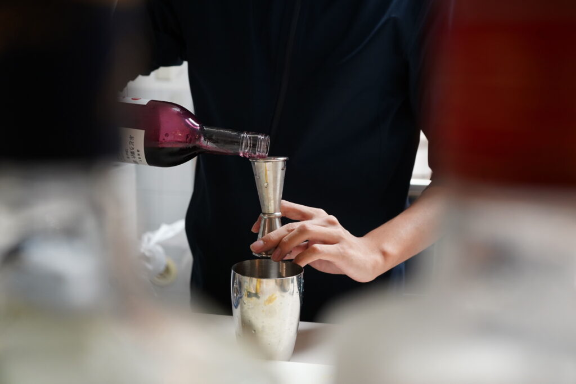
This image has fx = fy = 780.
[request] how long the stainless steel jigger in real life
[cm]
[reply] 10.6 cm
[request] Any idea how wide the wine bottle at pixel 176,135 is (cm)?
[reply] 7.3 cm
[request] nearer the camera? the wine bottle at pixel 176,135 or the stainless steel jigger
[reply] The stainless steel jigger
